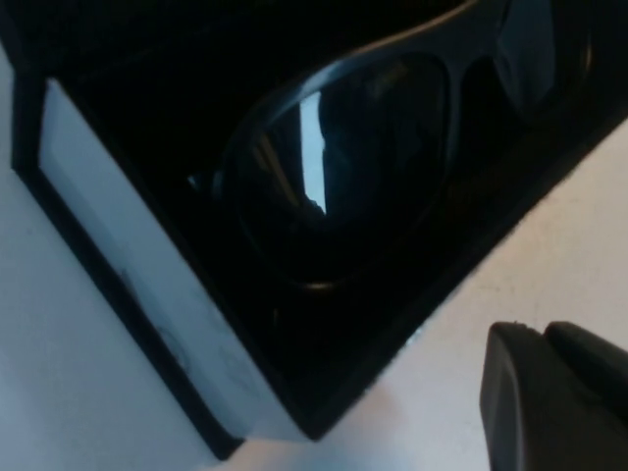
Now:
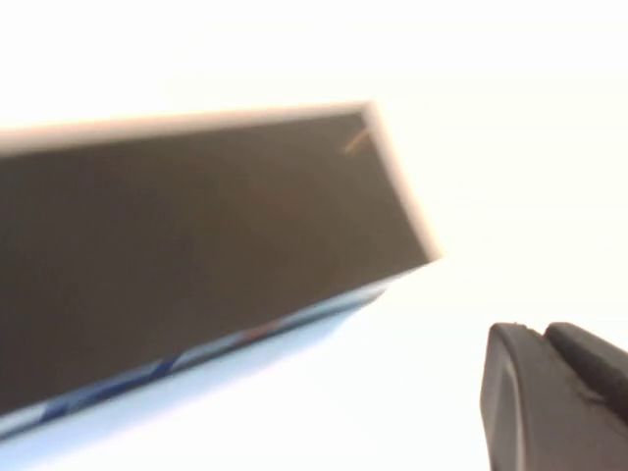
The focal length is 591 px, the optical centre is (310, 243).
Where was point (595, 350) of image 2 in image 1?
on the gripper
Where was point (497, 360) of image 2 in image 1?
on the gripper
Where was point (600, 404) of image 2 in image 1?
on the gripper
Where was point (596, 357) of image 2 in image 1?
on the gripper
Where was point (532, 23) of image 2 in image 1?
out of view
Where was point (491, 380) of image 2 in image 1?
on the gripper
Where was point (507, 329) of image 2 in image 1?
on the gripper
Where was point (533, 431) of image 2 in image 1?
on the gripper
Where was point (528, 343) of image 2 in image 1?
on the gripper
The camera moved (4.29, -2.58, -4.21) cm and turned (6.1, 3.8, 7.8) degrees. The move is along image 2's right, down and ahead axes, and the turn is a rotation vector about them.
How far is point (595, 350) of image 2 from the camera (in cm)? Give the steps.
In image 1: it moves with the camera, so can't triangulate
Estimated depth ~ 9.9 cm
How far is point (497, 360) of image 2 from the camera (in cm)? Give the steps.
In image 1: it moves with the camera, so can't triangulate
Estimated depth ~ 10.5 cm
